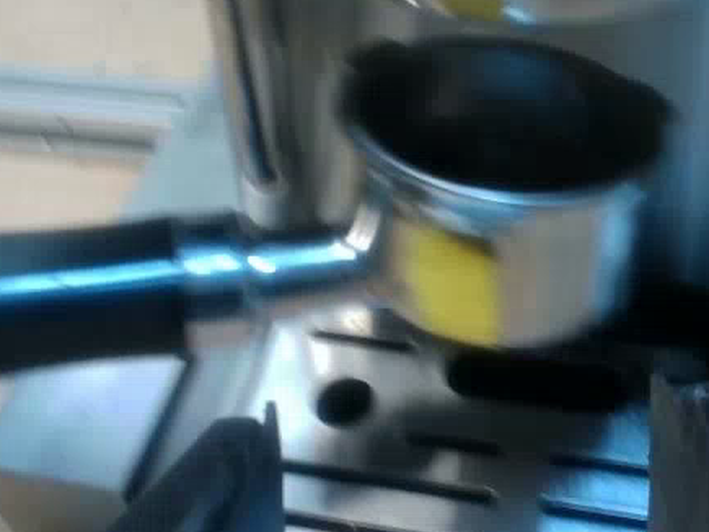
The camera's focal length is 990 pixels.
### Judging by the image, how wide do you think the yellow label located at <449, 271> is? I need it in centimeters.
2.0 cm

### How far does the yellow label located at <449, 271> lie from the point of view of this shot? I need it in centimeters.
20.2 cm

